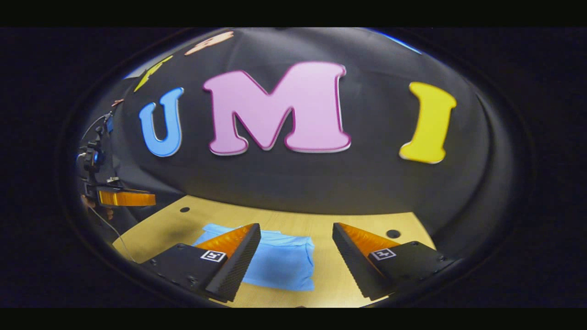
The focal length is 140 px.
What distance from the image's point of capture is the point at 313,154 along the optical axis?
0.347 metres

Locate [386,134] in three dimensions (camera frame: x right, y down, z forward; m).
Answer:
(0.238, -0.123, 0.278)

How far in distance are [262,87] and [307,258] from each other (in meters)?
0.516

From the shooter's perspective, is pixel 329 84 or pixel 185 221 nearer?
pixel 329 84

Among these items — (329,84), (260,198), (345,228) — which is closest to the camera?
(345,228)

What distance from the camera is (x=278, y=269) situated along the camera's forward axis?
27.7 centimetres

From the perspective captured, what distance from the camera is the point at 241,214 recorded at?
0.521m

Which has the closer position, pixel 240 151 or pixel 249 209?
pixel 240 151

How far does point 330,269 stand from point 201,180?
1.939 ft

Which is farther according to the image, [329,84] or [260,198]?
[260,198]

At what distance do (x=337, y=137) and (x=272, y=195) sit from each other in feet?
0.985

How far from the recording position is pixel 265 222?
0.485 m

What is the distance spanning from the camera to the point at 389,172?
34.3cm

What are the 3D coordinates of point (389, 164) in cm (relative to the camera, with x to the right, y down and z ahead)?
(27.8, -3.9, 32.7)

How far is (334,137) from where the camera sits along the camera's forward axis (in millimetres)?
312

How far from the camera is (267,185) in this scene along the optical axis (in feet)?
1.440

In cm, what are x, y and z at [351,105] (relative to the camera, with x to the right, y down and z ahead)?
(13.1, -18.4, 25.5)

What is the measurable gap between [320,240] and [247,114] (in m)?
0.470

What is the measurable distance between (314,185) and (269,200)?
0.180 meters

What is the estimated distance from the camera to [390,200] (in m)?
0.416

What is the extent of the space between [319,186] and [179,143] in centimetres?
54.9

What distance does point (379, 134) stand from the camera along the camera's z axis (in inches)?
11.19

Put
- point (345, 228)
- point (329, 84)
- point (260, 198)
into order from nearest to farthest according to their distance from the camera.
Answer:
point (345, 228), point (329, 84), point (260, 198)
